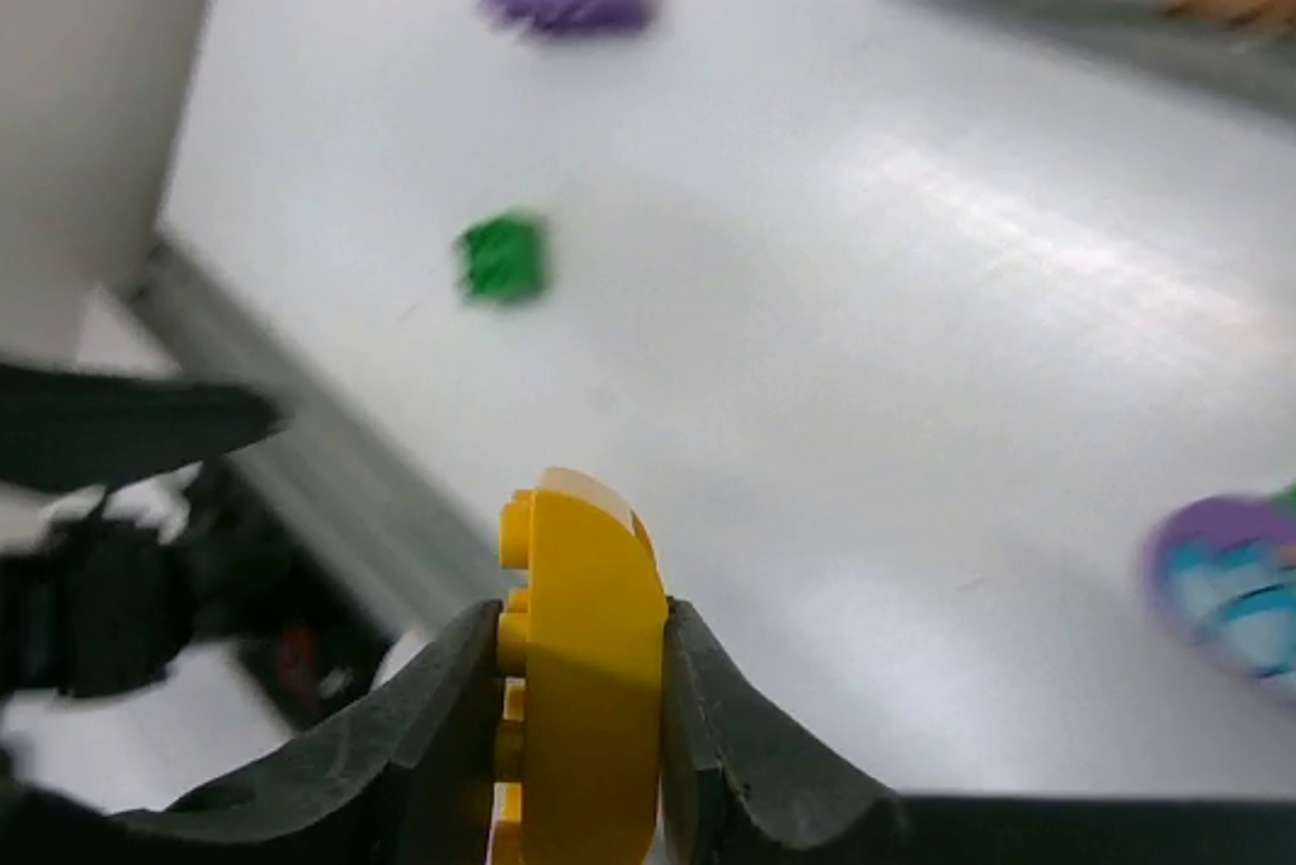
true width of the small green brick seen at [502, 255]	1.5 inches
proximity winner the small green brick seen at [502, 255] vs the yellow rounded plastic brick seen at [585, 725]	The yellow rounded plastic brick
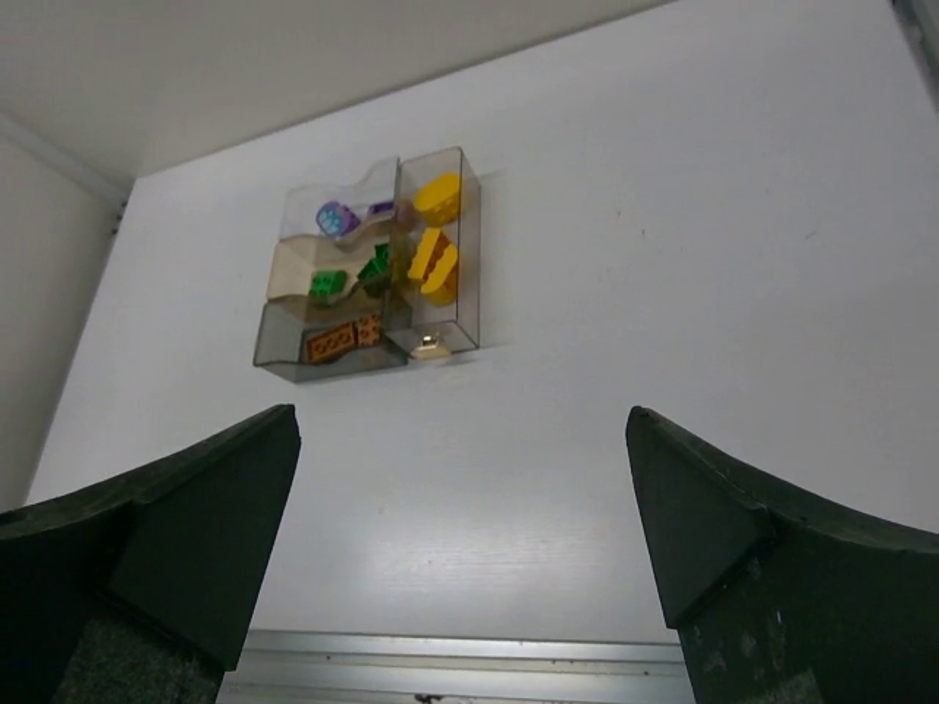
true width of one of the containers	9.7 inches
